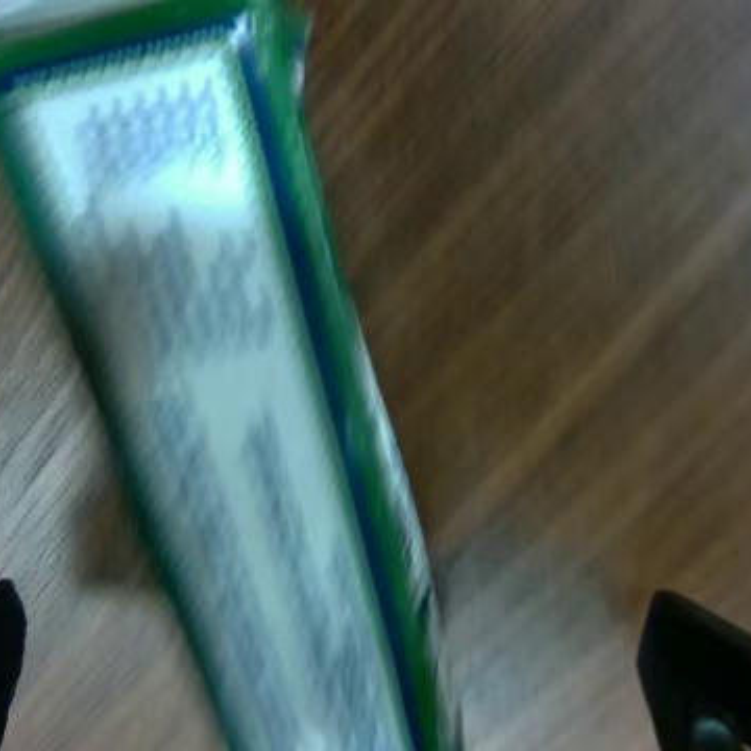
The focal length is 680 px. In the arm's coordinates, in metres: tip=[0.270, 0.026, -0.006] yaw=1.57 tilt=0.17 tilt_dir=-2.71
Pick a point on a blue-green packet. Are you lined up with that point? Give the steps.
Blue-green packet: at (140, 105)
Where the gripper would land: (334, 594)
Offset right in the image ≈ -0.023 m
Offset up in the image ≈ 0.068 m
Image right, in the arm's axes = (cos(yaw), sin(yaw)) = (cos(1.57), sin(1.57)) = (0.001, 1.000)
Image up, in the arm's axes = (-sin(yaw), cos(yaw)) = (-1.000, 0.001)
Move = offset right · image right + offset up · image up = -0.023 · (0.001, 1.000) + 0.068 · (-1.000, 0.001) = (-0.068, -0.023) m
New position = tip + move = (0.270, 0.026) + (-0.068, -0.023) = (0.202, 0.003) m
Length of the move = √((-0.068)² + (-0.023)²) = 0.072 m
Lined up (within 0.02 m)? 0.072 ≥ 0.02, so no
